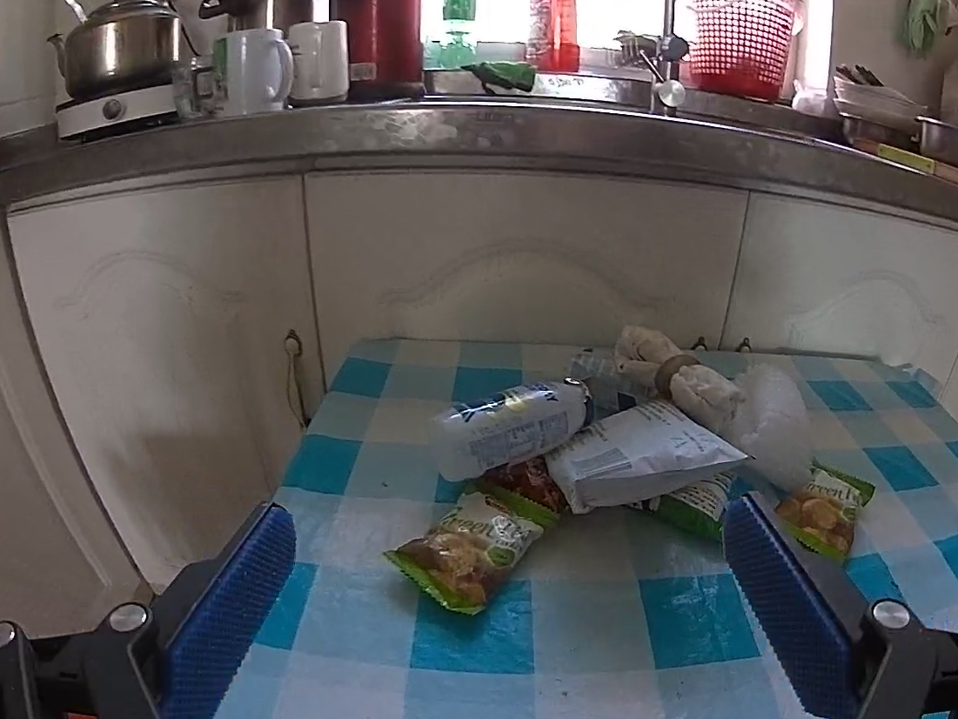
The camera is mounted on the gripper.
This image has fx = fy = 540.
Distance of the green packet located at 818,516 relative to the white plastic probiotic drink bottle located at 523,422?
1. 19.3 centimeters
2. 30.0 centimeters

1.

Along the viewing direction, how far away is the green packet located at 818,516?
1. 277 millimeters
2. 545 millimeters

1.

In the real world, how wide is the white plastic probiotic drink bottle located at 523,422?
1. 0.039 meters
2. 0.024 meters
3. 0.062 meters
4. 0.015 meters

1.

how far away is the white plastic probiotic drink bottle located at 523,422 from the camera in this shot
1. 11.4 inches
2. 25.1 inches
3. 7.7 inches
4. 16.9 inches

1.

